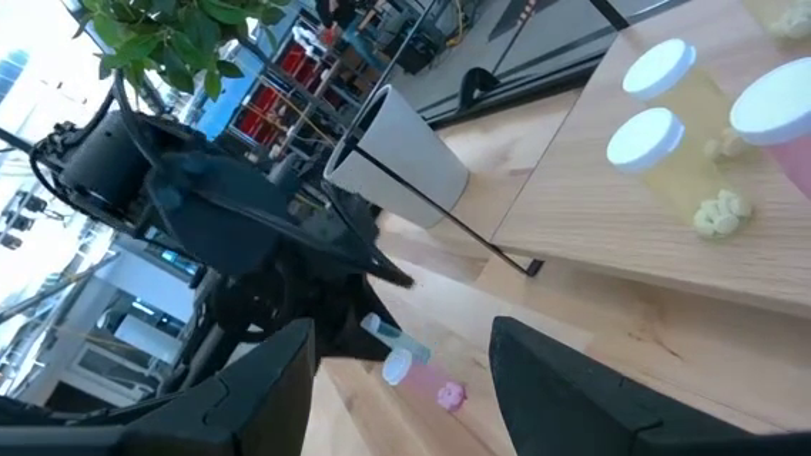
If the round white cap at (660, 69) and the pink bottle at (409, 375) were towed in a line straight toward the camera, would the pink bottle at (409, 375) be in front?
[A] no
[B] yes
[A] no
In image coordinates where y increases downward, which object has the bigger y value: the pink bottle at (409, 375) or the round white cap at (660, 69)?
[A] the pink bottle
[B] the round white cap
[A] the pink bottle
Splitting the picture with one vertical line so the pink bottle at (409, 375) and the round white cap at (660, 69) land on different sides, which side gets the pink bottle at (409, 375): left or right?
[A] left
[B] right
[A] left
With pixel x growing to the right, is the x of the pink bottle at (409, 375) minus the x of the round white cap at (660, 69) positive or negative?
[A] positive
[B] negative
[B] negative
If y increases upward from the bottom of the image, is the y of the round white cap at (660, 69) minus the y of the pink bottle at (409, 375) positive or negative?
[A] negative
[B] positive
[B] positive
